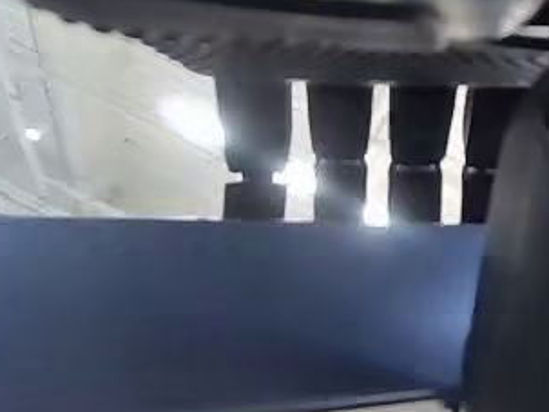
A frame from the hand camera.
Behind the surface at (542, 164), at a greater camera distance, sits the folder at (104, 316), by 0.038 metres.
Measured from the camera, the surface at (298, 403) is 0.082 metres away.
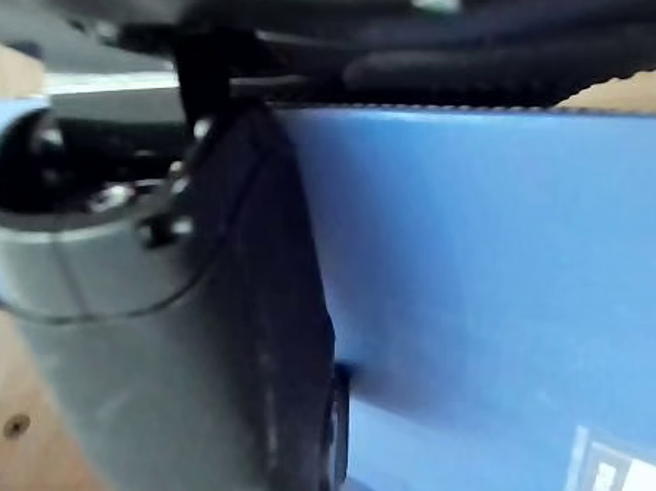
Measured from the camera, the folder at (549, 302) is 0.060 metres away.
